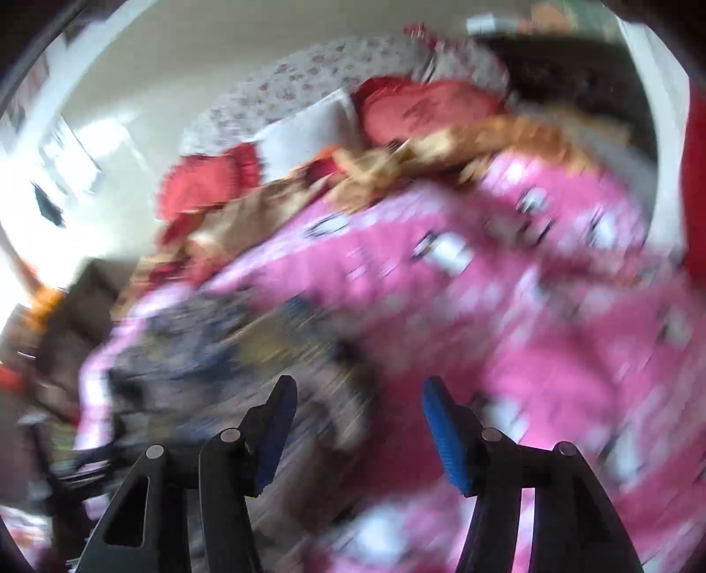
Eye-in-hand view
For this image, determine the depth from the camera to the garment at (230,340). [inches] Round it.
7 inches

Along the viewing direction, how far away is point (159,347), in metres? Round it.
0.25 metres

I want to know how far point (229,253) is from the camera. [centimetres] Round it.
31 centimetres

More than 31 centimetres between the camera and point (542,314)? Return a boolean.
false

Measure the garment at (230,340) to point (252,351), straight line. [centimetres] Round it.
3 centimetres

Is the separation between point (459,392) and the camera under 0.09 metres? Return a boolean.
false

